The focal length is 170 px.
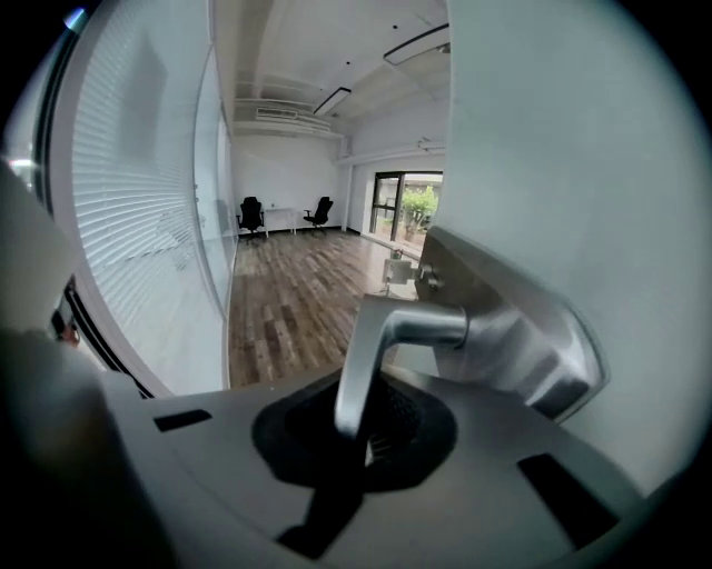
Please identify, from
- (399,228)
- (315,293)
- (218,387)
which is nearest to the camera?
(218,387)

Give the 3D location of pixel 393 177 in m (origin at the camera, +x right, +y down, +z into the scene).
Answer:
(0.919, -2.624, 3.783)

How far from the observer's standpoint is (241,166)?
11.336 ft

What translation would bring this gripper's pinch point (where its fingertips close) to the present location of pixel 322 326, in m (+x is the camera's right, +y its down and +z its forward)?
(-0.314, 0.364, 1.399)

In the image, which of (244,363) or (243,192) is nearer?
(244,363)

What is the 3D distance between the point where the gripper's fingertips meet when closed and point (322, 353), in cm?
125.8

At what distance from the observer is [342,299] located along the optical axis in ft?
6.359

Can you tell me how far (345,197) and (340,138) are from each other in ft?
6.043

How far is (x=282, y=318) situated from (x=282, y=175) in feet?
14.464

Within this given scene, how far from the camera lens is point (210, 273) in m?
1.240

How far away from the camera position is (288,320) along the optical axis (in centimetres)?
152.8

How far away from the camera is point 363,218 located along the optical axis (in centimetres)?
467.2

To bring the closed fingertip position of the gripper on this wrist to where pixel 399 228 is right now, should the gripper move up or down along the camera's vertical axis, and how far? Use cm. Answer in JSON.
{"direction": "up", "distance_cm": 140.0}

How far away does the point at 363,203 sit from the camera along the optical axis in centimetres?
455.2

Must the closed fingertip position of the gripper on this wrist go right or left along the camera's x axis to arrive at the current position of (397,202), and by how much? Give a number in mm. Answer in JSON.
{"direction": "right", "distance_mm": 1015}

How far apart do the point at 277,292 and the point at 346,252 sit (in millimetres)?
1840

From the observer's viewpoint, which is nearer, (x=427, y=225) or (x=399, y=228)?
(x=427, y=225)

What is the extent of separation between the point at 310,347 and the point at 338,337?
0.831 feet

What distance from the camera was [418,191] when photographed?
132.24 inches

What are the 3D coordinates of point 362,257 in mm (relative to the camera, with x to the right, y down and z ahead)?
(105, -470, 3253)

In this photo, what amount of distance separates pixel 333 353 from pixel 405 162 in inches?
158.71

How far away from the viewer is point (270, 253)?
10.162ft

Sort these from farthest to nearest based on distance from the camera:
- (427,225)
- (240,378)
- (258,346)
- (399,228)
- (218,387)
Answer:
(399,228) > (427,225) > (258,346) > (240,378) > (218,387)

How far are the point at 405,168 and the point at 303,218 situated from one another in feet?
10.209

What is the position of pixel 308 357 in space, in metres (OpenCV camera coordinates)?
(-0.365, 0.580, 1.186)

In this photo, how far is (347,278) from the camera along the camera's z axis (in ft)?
7.986

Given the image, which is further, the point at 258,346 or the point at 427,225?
the point at 427,225
